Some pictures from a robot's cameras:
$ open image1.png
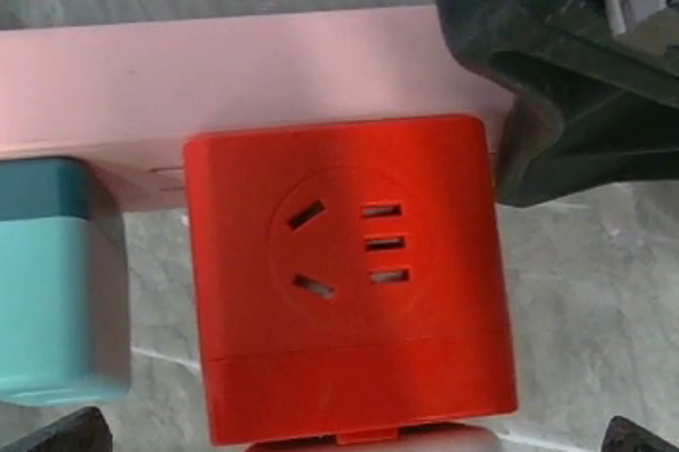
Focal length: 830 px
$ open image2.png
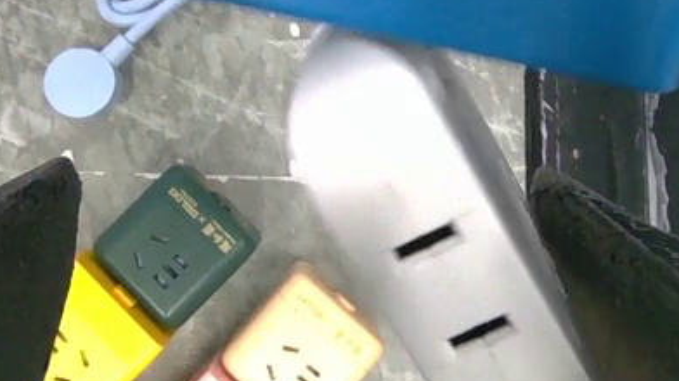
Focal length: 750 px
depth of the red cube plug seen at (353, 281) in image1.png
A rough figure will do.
Roughly 154 millimeters.

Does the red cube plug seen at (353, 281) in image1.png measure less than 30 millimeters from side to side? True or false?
false

